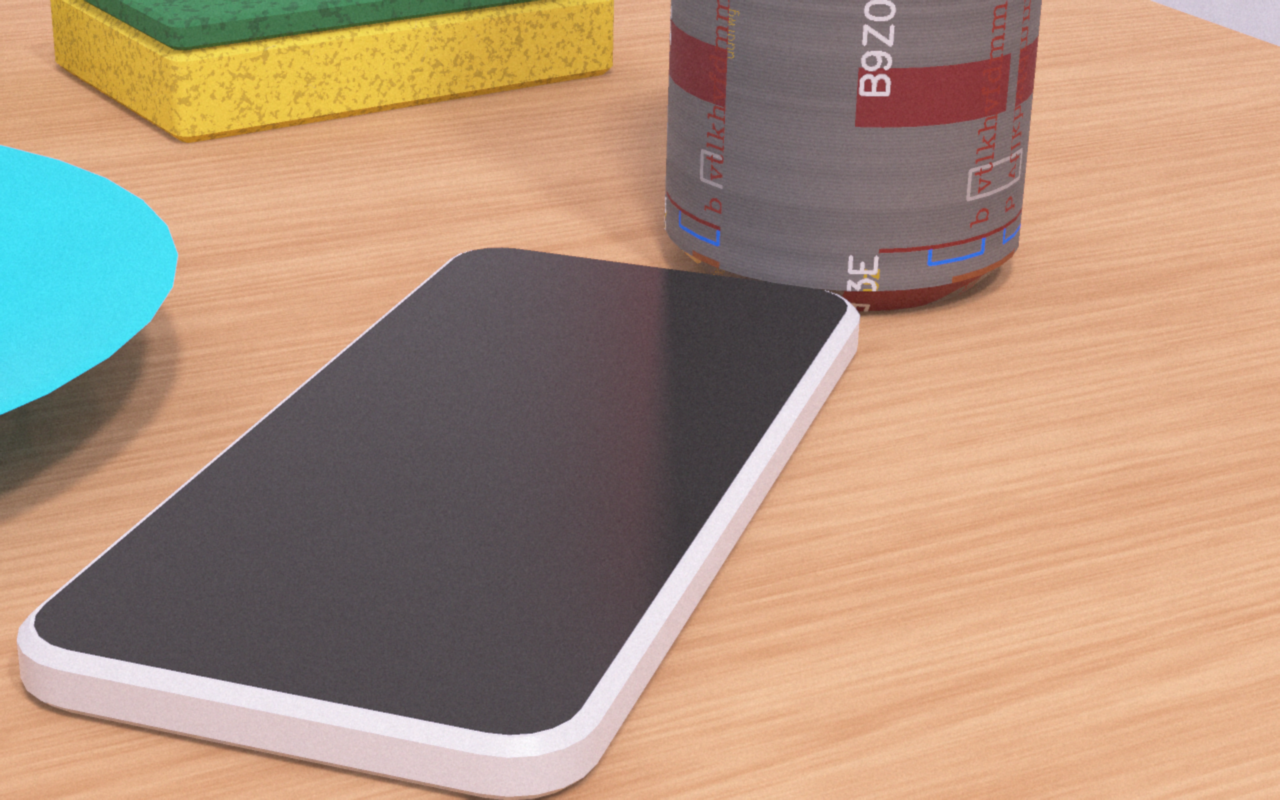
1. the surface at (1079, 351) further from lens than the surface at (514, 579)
yes
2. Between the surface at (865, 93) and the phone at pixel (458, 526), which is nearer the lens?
the phone at pixel (458, 526)
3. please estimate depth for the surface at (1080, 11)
roughly 22.9 inches
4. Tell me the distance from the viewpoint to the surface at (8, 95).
roughly 19.3 inches
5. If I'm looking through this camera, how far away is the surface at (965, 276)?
roughly 15.0 inches
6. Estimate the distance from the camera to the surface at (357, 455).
roughly 12.1 inches
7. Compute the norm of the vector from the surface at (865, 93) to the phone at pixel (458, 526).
roughly 4.5 inches
